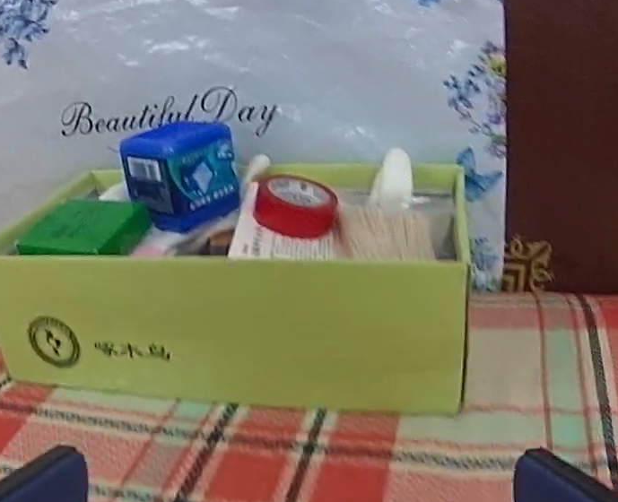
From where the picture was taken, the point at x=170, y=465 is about 31.5 centimetres away.
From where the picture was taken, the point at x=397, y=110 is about 44.0 centimetres away.
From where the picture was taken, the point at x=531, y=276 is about 46.7 centimetres away.
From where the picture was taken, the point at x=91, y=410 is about 35.9 centimetres away.
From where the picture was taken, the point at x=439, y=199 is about 43.5 centimetres away.
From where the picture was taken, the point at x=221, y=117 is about 46.5 centimetres away.
